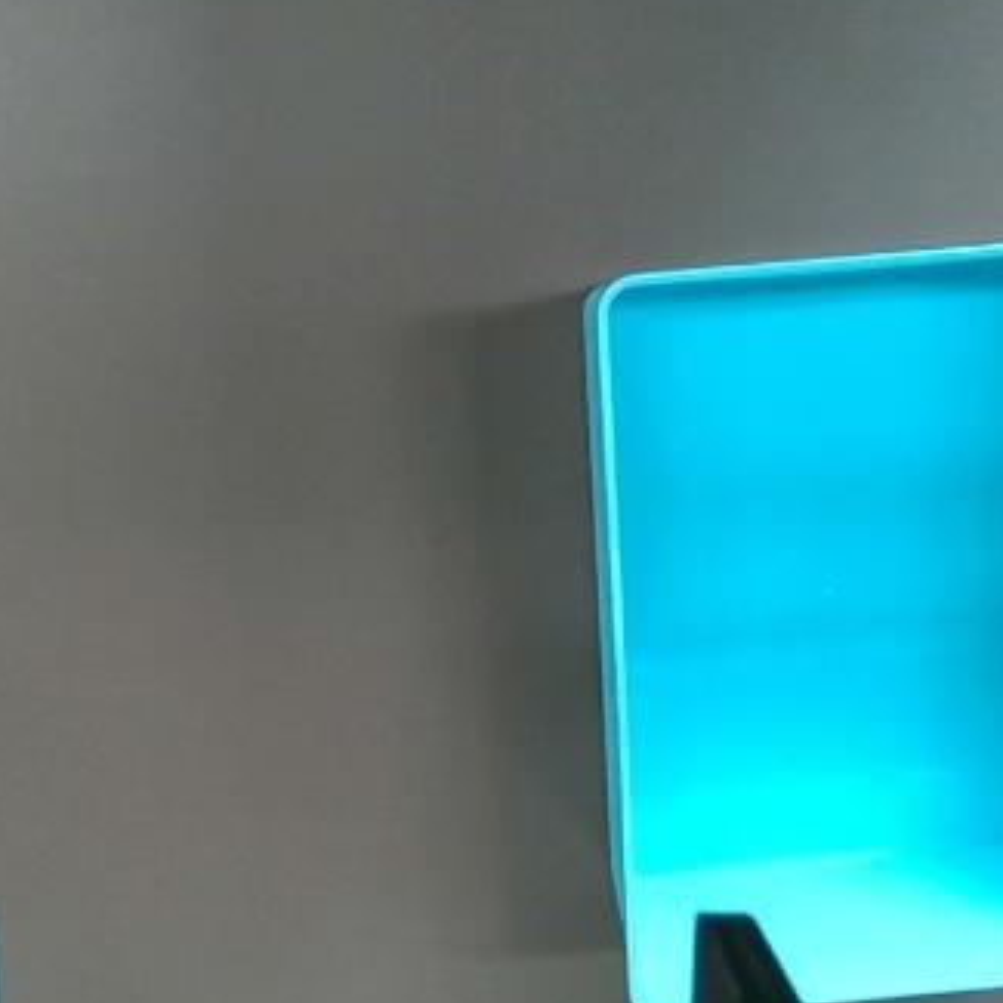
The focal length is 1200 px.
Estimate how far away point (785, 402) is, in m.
0.515
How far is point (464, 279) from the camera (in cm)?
48.6
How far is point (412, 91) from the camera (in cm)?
46.8
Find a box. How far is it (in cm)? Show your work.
Position in the image: (902, 486)
Endpoints: (903, 255), (943, 992)
Size in the image = sqrt((943 - 903)^2 + (992 - 255)^2) = 738 px
Real size: about 30.8 cm
Depth = focal length * real size / size in the image = 1200 * 30.8 / 738 = 50.1 cm
